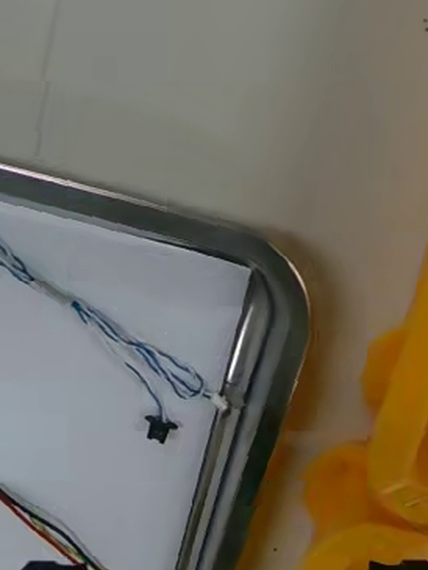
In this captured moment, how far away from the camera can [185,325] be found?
0.27 meters

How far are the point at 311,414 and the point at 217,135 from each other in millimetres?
131

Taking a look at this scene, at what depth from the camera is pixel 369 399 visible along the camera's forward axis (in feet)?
0.89

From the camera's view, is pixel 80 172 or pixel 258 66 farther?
pixel 80 172

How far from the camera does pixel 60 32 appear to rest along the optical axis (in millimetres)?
241

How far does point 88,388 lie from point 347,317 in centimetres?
12.2

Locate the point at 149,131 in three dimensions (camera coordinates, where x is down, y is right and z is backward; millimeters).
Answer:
(-62, -26, -249)

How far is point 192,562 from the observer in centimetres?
30.7

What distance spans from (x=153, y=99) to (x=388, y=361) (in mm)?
145

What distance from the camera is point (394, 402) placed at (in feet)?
0.66

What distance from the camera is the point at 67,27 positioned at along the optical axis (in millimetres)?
240

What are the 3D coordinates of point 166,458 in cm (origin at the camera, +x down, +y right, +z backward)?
(8.2, -2.2, -29.3)

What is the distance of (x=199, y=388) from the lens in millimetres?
279

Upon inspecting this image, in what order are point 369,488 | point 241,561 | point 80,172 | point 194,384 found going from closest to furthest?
1. point 369,488
2. point 80,172
3. point 194,384
4. point 241,561

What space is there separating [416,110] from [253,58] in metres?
0.07

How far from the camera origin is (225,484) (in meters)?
0.28

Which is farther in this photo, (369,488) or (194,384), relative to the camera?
(194,384)

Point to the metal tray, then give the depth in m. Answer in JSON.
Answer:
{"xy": [275, 313], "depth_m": 0.241}
